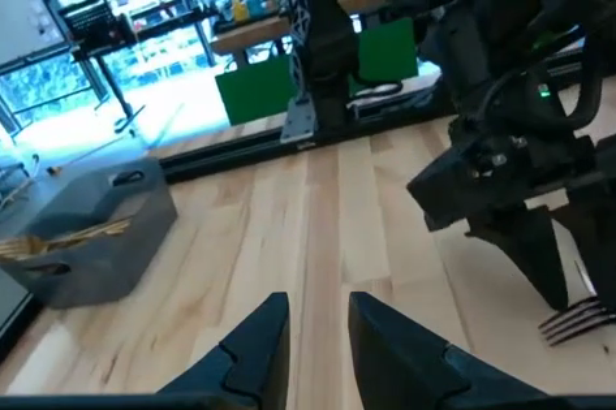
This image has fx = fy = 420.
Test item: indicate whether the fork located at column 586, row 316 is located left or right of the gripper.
Right.
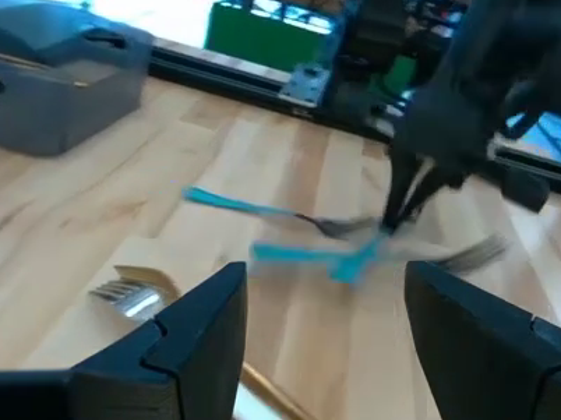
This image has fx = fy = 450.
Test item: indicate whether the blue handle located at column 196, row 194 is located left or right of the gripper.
Left.
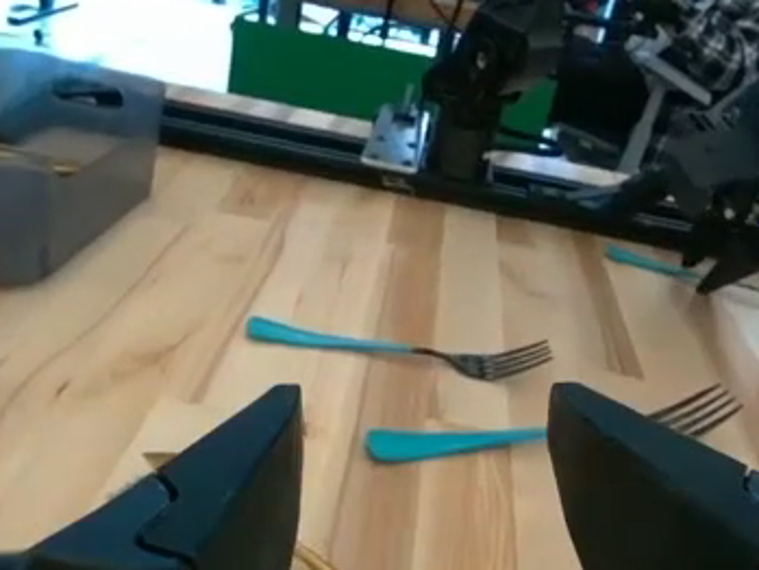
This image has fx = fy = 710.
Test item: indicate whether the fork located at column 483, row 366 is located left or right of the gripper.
Right.
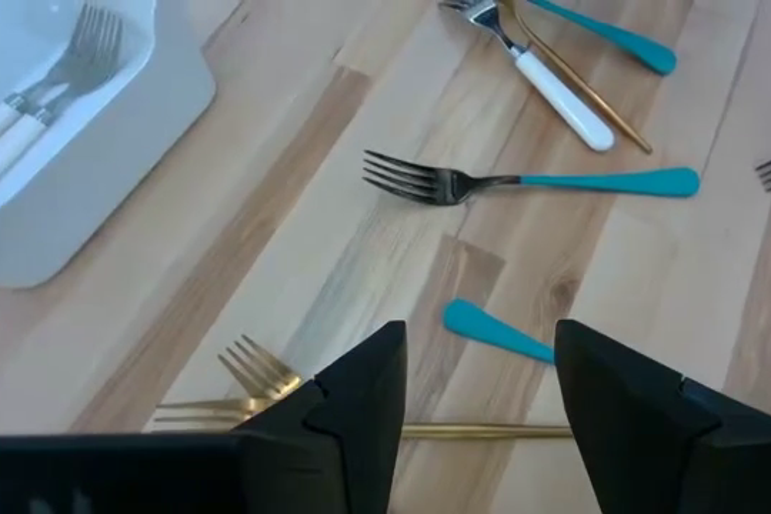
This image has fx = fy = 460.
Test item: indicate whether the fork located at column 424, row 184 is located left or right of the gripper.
Left.
